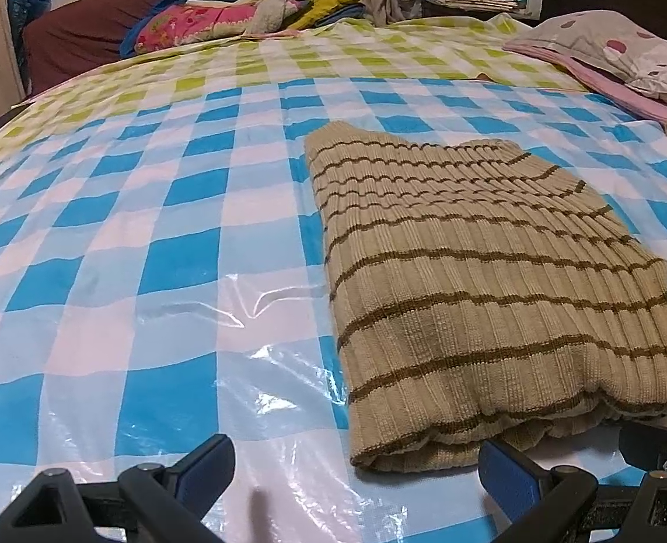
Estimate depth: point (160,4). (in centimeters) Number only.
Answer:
159.3
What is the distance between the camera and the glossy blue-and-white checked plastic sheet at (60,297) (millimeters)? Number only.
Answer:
258
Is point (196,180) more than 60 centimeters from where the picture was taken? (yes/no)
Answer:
No.
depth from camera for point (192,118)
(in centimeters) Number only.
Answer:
53.8
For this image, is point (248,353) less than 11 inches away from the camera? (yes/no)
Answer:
Yes.
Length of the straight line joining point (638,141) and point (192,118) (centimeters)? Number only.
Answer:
61.1
